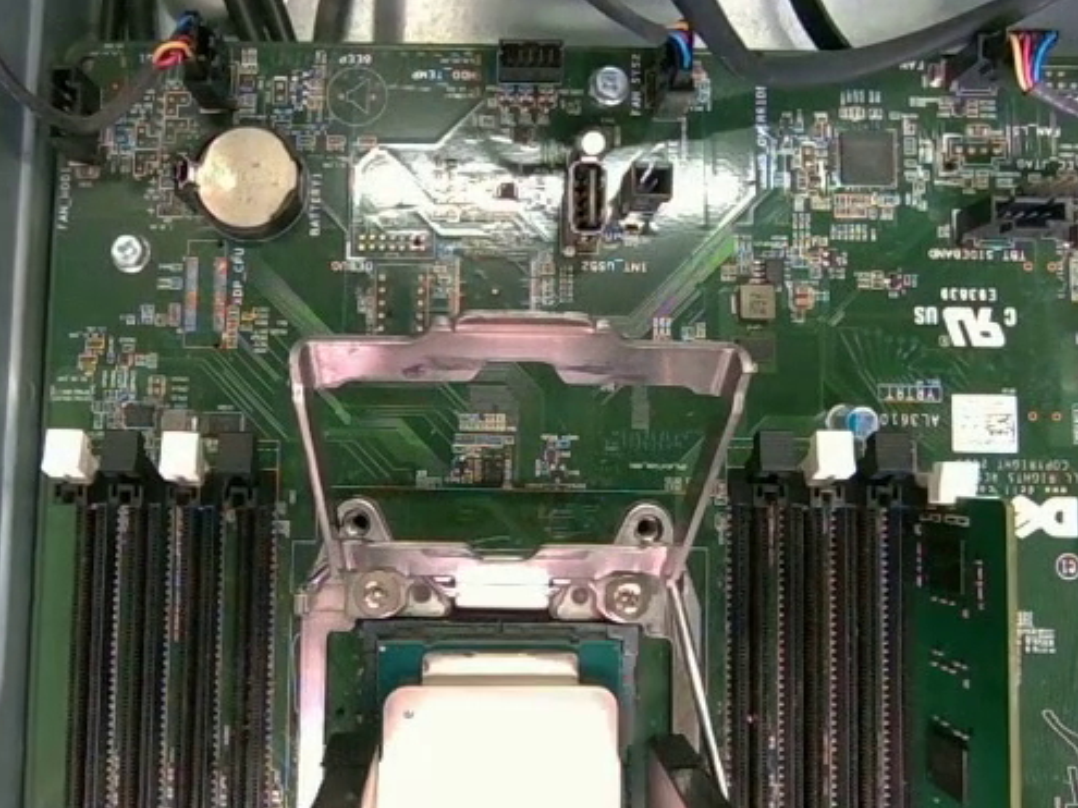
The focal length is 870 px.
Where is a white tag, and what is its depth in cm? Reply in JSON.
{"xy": [987, 417], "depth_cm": 16.8}
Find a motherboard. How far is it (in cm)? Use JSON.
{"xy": [815, 266], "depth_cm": 17.0}
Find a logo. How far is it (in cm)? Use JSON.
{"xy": [1055, 519], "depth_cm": 16.7}
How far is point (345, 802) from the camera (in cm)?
12.0
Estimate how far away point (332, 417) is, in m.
0.168
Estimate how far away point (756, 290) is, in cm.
16.7
